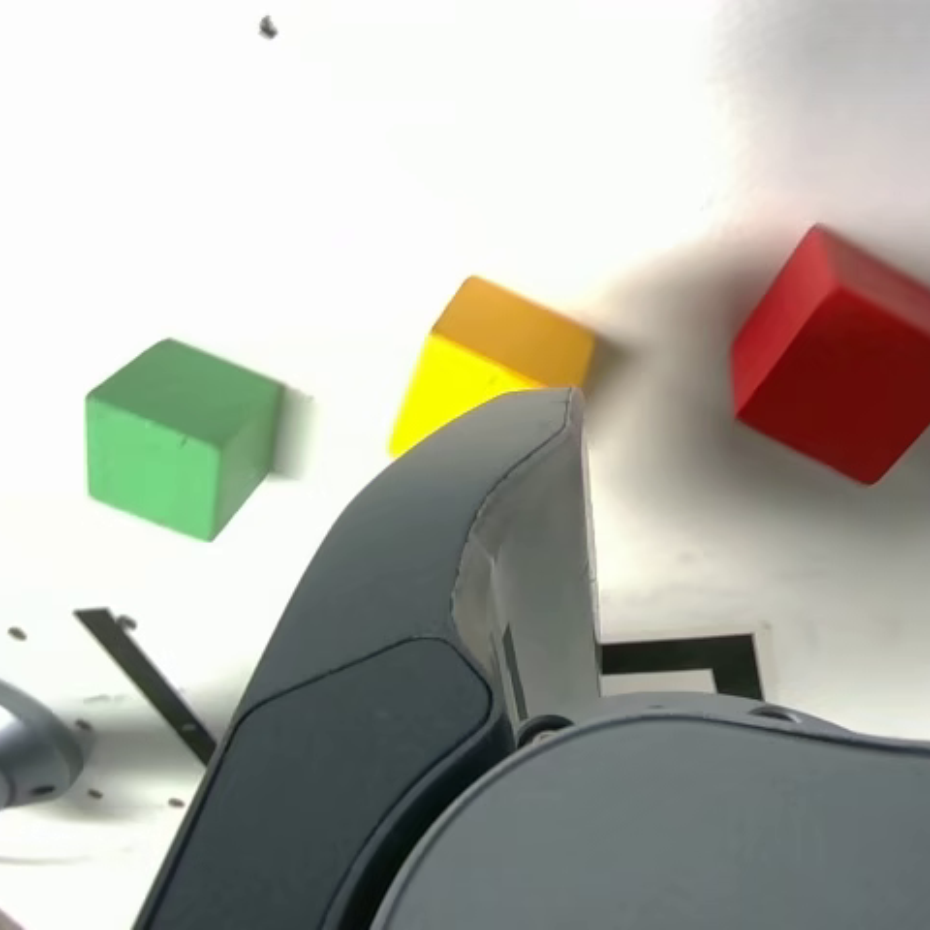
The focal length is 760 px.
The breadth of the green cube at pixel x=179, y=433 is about 0.06 meters.
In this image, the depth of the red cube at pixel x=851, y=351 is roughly 0.17 meters.
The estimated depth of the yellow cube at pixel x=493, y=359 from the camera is 0.18 meters.
